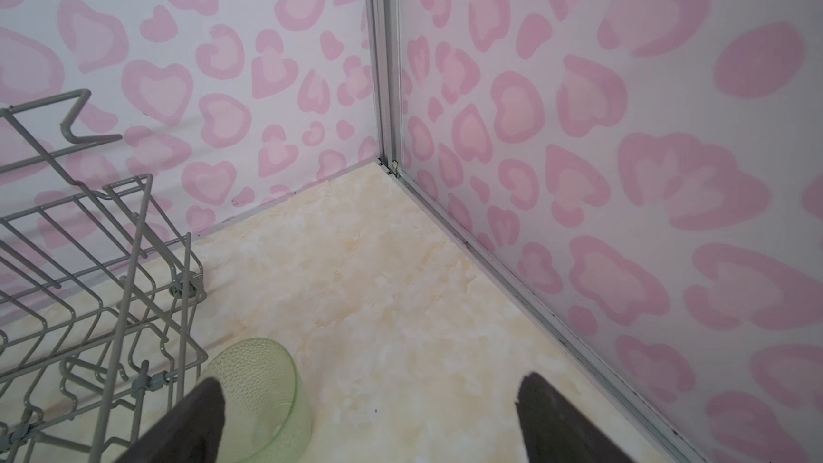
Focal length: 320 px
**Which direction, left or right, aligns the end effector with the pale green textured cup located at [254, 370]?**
Left, that's it.

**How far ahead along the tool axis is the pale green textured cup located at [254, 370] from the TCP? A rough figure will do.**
The pale green textured cup located at [254, 370] is 5 inches ahead.

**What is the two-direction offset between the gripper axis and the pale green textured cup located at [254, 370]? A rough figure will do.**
The in-plane displacement from the gripper axis to the pale green textured cup located at [254, 370] amounts to 4 inches to the left and 6 inches down.

